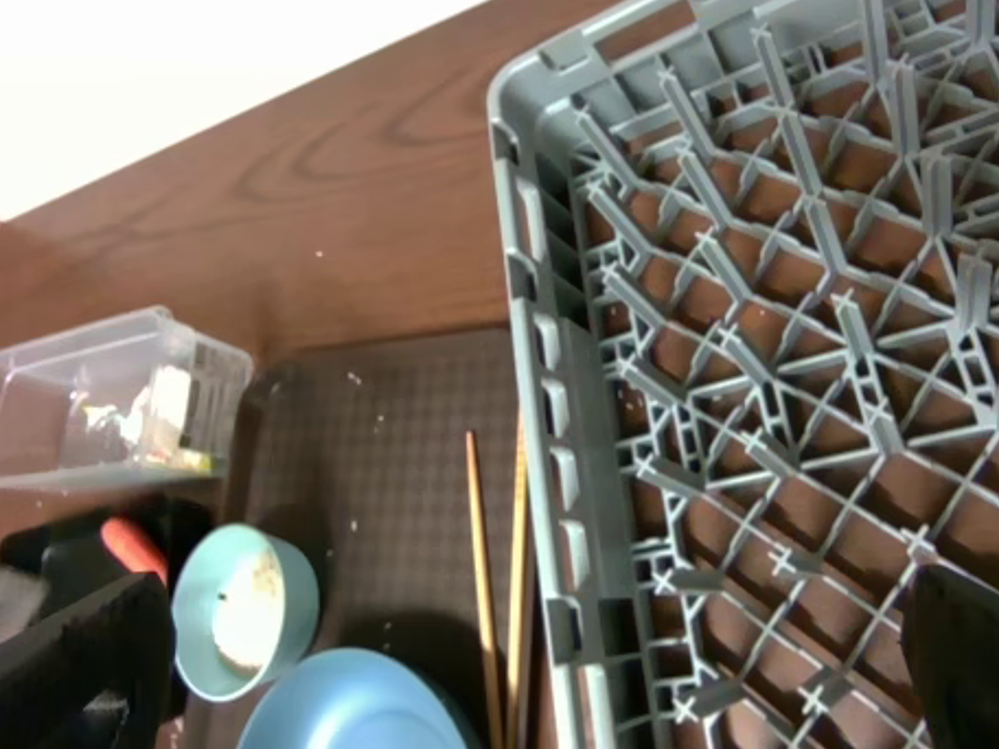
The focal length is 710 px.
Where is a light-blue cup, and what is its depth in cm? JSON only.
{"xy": [235, 544], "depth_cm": 53.5}
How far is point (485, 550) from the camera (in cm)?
46.7
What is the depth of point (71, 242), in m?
0.882
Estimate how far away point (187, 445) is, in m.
0.570
